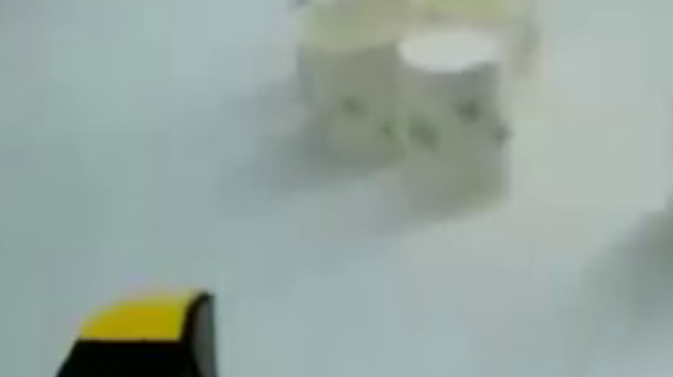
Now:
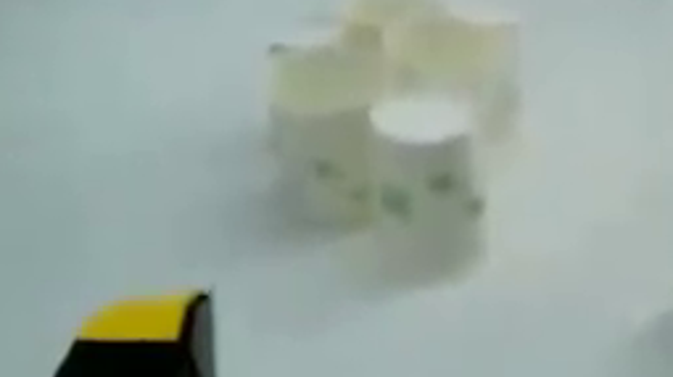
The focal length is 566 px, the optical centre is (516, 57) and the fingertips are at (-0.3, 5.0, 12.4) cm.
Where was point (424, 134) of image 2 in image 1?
[452, 62]
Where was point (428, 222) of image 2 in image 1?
[456, 152]
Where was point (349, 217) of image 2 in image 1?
[378, 152]
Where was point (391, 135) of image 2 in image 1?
[420, 66]
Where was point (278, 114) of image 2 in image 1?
[307, 57]
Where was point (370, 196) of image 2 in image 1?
[398, 130]
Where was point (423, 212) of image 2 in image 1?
[450, 143]
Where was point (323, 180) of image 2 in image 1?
[352, 118]
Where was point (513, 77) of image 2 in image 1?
[533, 15]
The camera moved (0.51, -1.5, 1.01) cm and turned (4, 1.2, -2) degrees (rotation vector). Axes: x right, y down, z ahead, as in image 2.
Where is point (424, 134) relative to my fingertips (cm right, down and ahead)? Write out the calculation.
Same point in image 1: (452, 62)
Lens distortion: small
Corrected for the turn = (452, 62) rotated by (-4, -1.2, 2) degrees = (439, 99)
Disparity in y = 99 - 134 = -35 px
Pixels from centre = 99 - 57 = 42 px
Depth = (focal length × move down - pixels from centre × move ahead) / disparity = (566 × (-1.5) - 42 × 1.01) / (-35) = (-849 - 42.42) / (-35) = -891.42 / (-35) = 25.5 cm
Right of the camera = (x - centre x) × depth / focal length = (424 - 516) × 25.5 / 566 = -4.1 cm
Down from the camera = (y - centre y) × depth / focal length = (134 - 57) × 25.5 / 566 = 3.5 cm
Offset = (right, down, depth) - fingertips = (-4.1, 3.5, 25.5) - (-0.3, 5.0, 12.4) = (-3.8, -1.5, 13.1) cm
Is that point where the fingertips would close? no
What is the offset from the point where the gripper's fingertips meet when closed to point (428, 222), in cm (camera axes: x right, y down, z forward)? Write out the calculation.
Same point in image 1: (456, 152)
Lens distortion: too large to triangulate
Estimated depth ≈ 25.9 cm
Right of the camera ≈ -4.2 cm
Down from the camera ≈ 7.9 cm
Offset = (right, down, depth) - fingertips = (-4.2, 7.9, 25.9) - (-0.3, 5.0, 12.4) = (-3.9, 2.9, 13.5) cm
Is that point where the fingertips would close? no
